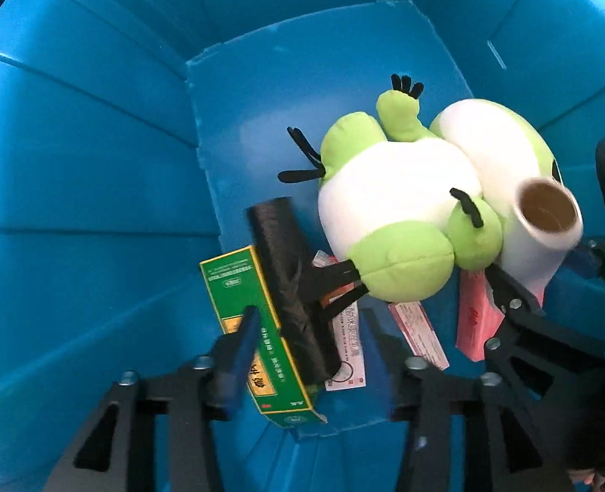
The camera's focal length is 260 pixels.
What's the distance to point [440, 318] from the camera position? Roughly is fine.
22 cm
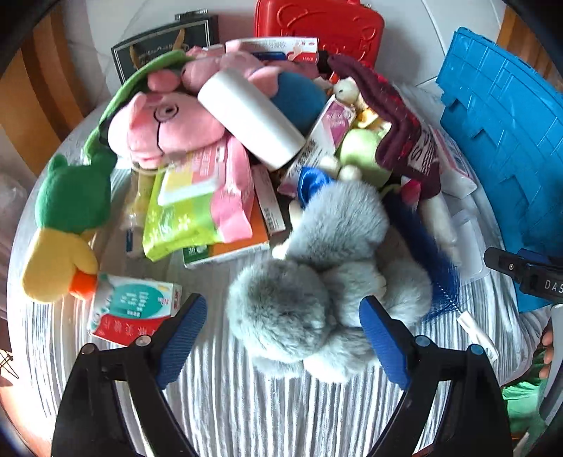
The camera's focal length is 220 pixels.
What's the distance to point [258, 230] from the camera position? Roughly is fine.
19 cm
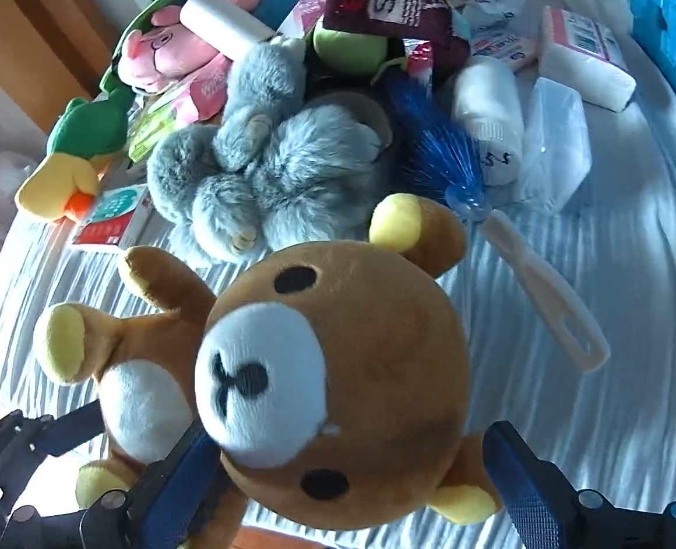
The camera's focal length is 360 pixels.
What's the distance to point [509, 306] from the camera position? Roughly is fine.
18 cm
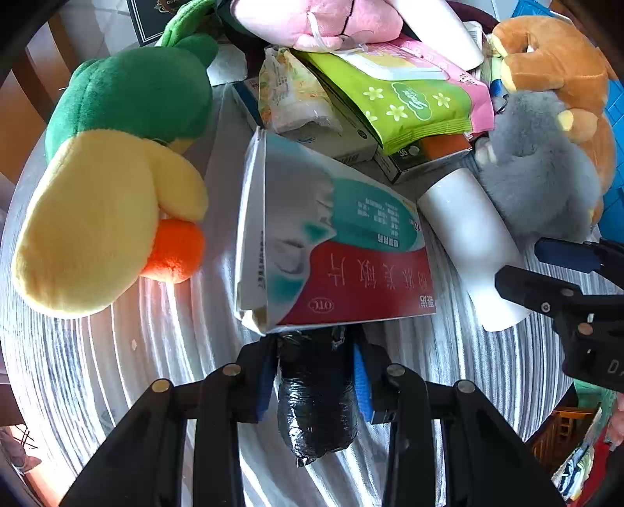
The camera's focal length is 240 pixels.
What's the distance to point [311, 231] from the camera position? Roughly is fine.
9 cm
